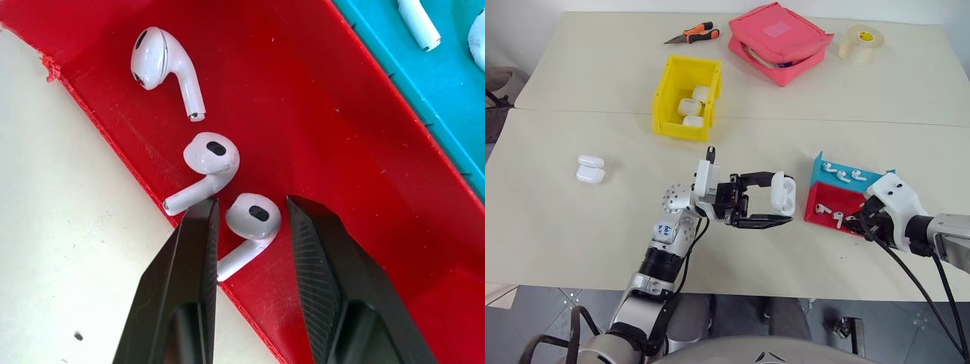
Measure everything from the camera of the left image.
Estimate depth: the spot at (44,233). roughly 0.11 meters
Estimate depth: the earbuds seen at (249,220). roughly 0.10 meters
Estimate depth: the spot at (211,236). roughly 0.07 meters
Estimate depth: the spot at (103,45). roughly 0.11 meters
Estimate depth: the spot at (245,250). roughly 0.10 meters
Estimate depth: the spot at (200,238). roughly 0.07 meters
